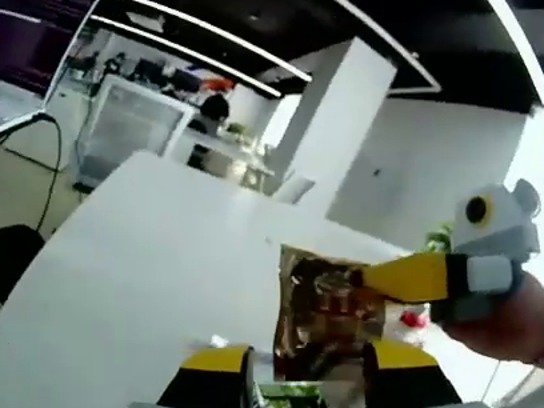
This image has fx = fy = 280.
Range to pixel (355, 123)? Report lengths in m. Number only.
3.15
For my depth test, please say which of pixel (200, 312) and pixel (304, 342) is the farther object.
pixel (200, 312)
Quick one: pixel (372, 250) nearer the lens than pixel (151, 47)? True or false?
True
